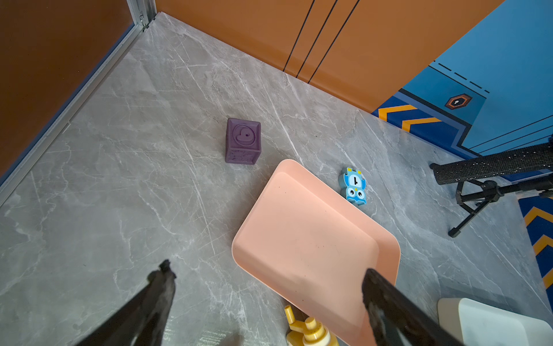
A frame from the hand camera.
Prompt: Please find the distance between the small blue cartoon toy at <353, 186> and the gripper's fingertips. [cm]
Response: 34.4 cm

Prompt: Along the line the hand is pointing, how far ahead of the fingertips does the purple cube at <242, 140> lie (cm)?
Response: 24.0 cm

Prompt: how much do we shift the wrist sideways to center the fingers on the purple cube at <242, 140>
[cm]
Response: left: 4.6 cm

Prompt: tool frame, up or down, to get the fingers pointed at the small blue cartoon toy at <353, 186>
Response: down

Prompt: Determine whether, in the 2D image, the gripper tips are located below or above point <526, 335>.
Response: above

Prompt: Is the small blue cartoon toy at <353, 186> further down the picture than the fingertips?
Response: no

